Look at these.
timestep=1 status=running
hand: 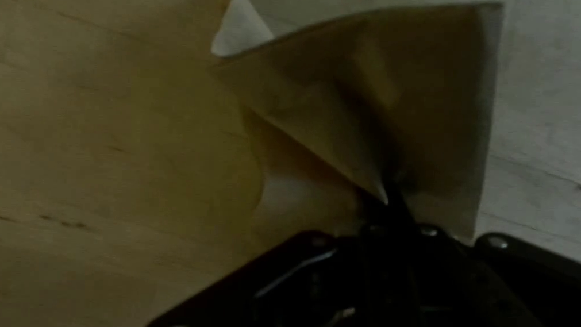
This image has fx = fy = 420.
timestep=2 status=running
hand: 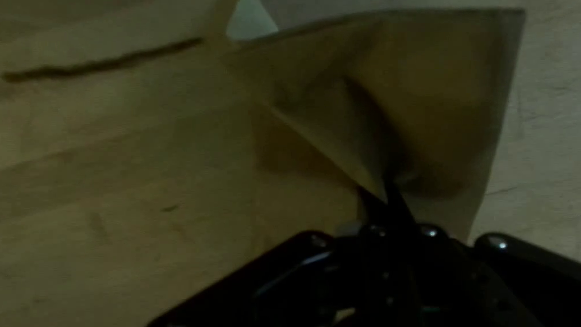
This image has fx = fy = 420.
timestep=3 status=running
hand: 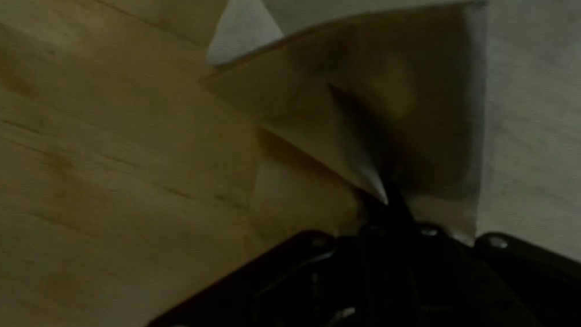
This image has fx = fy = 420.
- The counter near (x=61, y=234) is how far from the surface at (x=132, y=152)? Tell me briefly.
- 51 millimetres
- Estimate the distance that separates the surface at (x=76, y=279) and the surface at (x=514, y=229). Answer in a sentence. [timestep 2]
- My estimate is 212 millimetres.
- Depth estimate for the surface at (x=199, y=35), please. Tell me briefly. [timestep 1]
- Maybe 160 millimetres.
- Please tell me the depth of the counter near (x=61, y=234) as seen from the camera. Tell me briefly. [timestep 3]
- Roughly 187 millimetres from the viewpoint.
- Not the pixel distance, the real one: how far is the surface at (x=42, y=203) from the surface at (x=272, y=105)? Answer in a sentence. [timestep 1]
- I get 103 millimetres.
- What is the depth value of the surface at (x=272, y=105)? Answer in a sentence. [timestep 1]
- It's 156 millimetres away.
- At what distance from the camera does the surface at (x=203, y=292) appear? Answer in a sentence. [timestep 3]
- It's 99 millimetres away.
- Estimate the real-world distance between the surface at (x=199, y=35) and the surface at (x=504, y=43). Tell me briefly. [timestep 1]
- Around 117 millimetres.
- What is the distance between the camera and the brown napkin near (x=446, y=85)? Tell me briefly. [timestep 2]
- 148 millimetres.
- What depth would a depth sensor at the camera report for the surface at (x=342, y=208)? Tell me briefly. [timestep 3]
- Roughly 175 millimetres from the viewpoint.
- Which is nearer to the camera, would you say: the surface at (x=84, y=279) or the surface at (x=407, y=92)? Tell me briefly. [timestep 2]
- The surface at (x=407, y=92).
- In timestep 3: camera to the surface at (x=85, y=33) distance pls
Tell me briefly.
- Maybe 169 millimetres.
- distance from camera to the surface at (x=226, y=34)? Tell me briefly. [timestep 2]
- Somewhere near 162 millimetres.
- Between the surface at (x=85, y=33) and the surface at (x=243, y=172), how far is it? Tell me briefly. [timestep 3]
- 83 millimetres or so.
